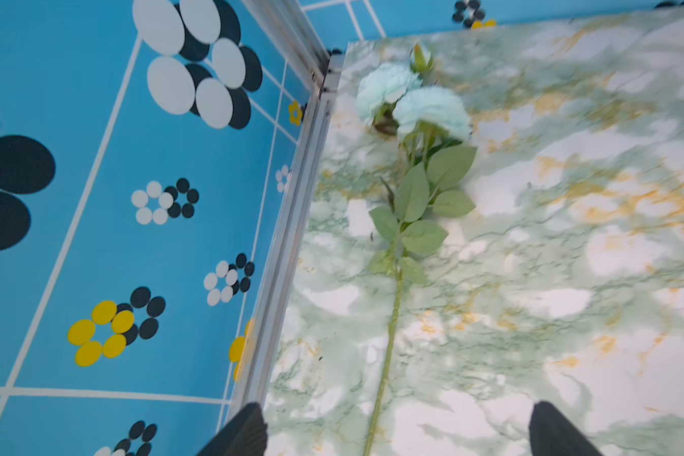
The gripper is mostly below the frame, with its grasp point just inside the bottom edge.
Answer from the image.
> Give the end-effector-frame move to the pale blue flower spray located at (433,110), all three parts.
right: 4 cm, up: 4 cm, forward: 26 cm
